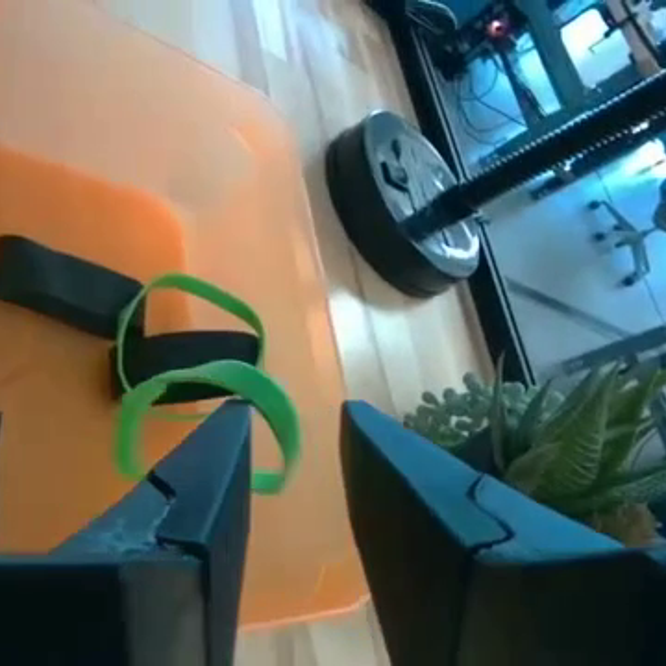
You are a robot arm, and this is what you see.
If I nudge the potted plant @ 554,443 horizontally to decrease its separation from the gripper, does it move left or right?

left

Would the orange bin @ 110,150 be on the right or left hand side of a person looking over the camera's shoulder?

left

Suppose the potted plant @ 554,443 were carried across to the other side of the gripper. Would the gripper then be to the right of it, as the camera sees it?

yes

